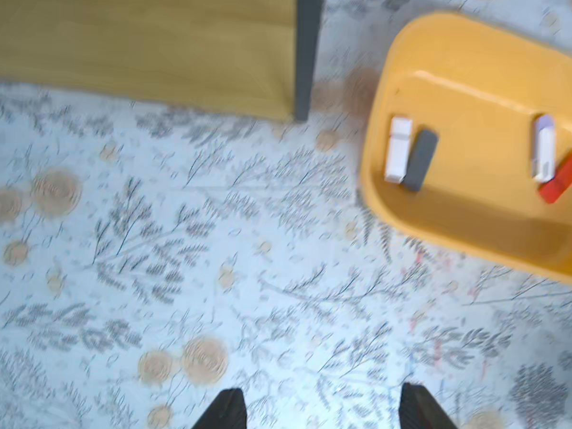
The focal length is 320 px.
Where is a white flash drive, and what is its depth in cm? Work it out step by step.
Position in the image: (399, 140)
Edge pixels: (393, 182), (403, 117)
Apparent size = sqrt((403 - 393)^2 + (182 - 117)^2) = 66 px
Actual size: about 5.6 cm
Distance from the camera = focal length * actual size / apparent size = 320 * 5.6 / 66 = 27.2 cm
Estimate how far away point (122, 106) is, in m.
0.27
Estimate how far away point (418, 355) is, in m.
0.29
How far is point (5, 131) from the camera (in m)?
0.26
